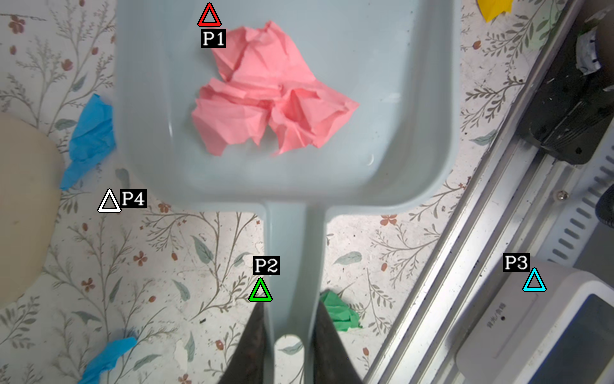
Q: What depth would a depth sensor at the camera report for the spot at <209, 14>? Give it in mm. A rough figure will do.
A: 92 millimetres
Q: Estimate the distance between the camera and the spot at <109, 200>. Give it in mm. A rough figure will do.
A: 224 millimetres
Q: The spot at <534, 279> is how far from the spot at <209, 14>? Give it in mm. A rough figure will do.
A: 319 millimetres
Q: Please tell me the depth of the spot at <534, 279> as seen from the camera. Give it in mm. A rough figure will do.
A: 199 millimetres
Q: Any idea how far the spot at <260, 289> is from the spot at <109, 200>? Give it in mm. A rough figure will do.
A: 179 millimetres
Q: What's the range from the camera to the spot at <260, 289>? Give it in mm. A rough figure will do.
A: 227 millimetres
